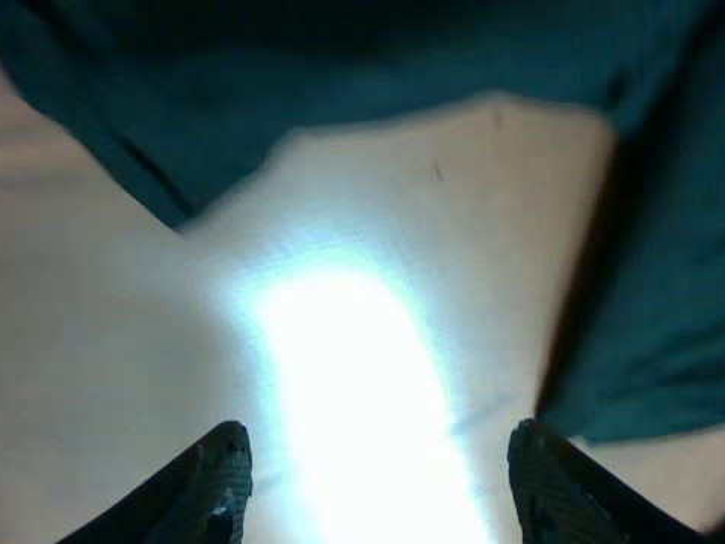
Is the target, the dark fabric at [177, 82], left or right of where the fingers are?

left

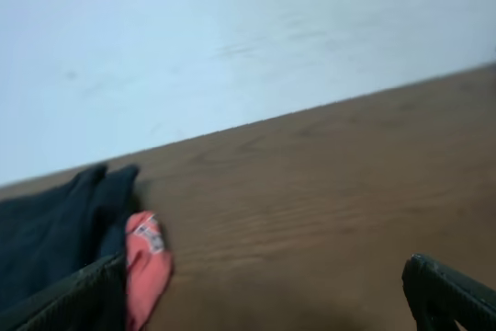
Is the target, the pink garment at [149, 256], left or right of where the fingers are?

left

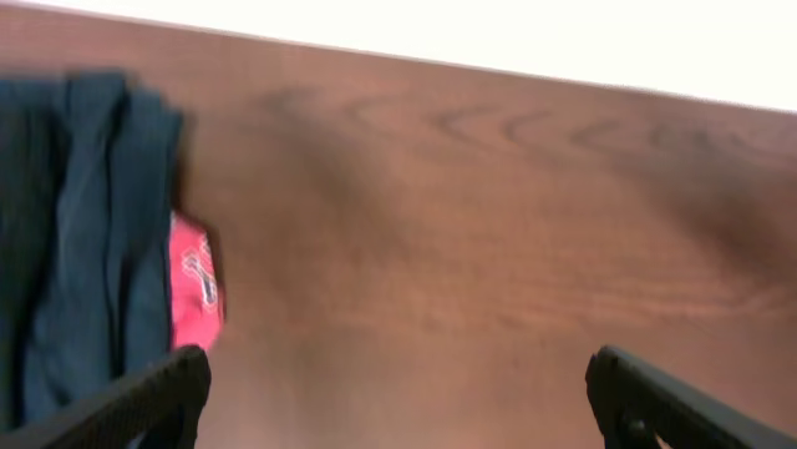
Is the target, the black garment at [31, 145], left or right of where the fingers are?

left

